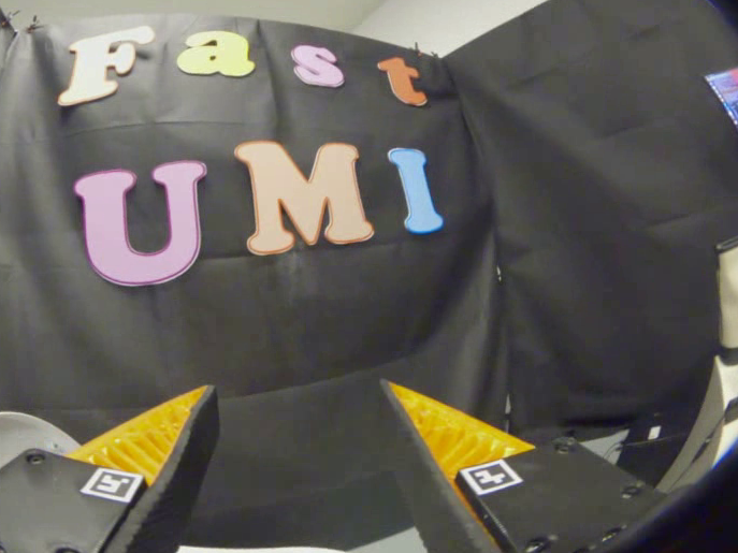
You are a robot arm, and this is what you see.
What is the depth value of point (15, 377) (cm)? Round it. 41 centimeters
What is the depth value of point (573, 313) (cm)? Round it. 104 centimeters
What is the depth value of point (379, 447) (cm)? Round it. 84 centimeters
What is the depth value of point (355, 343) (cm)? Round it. 85 centimeters
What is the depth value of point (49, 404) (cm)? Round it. 45 centimeters
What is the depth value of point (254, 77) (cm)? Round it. 78 centimeters
